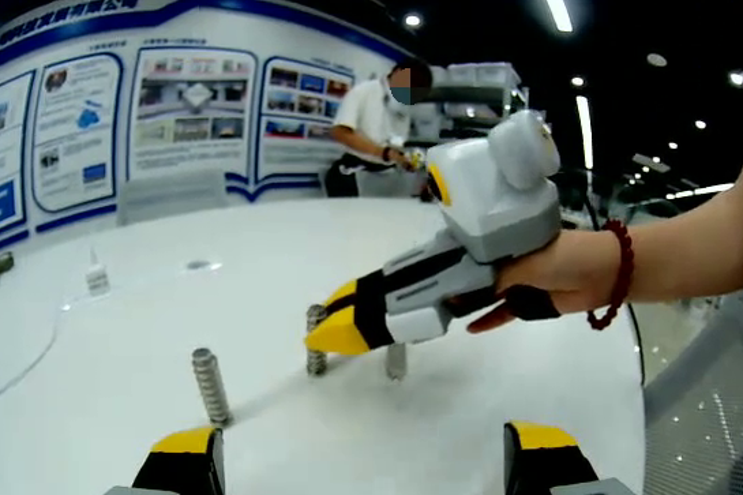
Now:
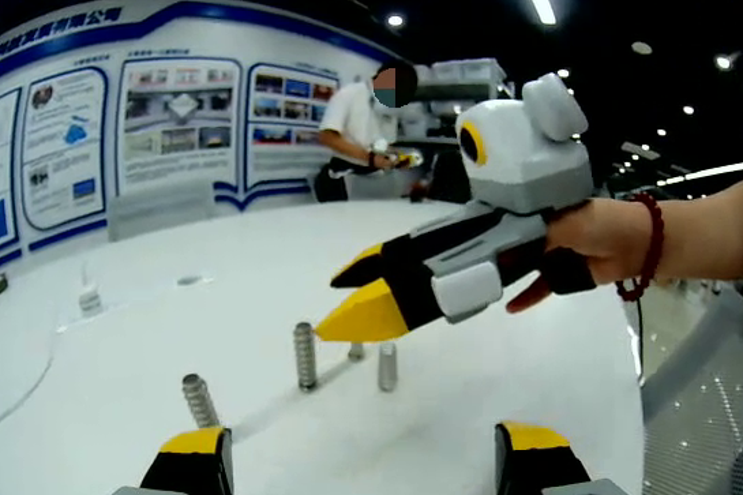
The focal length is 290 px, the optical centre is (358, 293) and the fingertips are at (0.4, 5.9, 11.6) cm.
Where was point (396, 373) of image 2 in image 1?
[405, 363]
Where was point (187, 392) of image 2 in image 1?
[196, 365]
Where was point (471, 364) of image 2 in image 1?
[477, 360]
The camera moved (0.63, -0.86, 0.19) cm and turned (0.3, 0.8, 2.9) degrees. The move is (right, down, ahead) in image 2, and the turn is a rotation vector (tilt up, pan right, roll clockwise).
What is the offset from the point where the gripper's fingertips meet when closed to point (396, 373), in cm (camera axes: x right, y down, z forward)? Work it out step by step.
Match in image 1: (405, 363)
Lens distortion: small
Corrected for the turn = (405, 363) rotated by (-0.3, -0.8, -2.9) degrees = (404, 362)
Parallax in y = 362 - 373 = -11 px
Pixels from centre = 362 - 293 = 69 px
Depth = (focal length * move down - pixels from centre * move ahead) / parallax = (290 * (-0.86) - 69 * 0.19) / (-11) = (-249.4 - 13.11) / (-11) = -262.51 / (-11) = 23.9 cm
Right of the camera: about 3.2 cm
Down from the camera: about 6.8 cm
From the fingertips = (right, down, depth) - fingertips = (3.2, 6.8, 23.9) - (0.4, 5.9, 11.6) = (2.8, 0.9, 12.3) cm
Would the fingertips close on that exact spot? no
